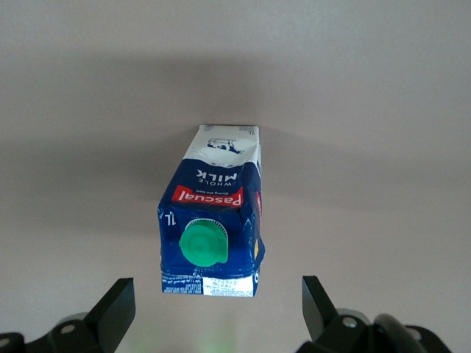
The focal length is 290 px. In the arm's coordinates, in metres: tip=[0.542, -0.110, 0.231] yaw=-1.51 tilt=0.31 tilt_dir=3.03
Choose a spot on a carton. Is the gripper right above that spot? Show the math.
Carton: at (213, 230)
Spot straight below the gripper: (223, 246)
Error right in the image ≈ -0.006 m
Error up in the image ≈ 0.012 m
Image right, in the arm's axes = (cos(yaw), sin(yaw)) = (cos(-1.51), sin(-1.51)) = (0.061, -0.998)
Image up, in the arm's axes = (-sin(yaw), cos(yaw)) = (0.998, 0.061)
Move = error right * image right + error up * image up = -0.006 * (0.061, -0.998) + 0.012 * (0.998, 0.061) = (0.012, 0.007) m
Goal = tip + move = (0.542, -0.110) + (0.012, 0.007) = (0.554, -0.103) m
Distance to move = sqrt(0.012^2 + 0.007^2) = 0.014 m
Lined up (within 0.02 m)? 0.014 < 0.02, so yes
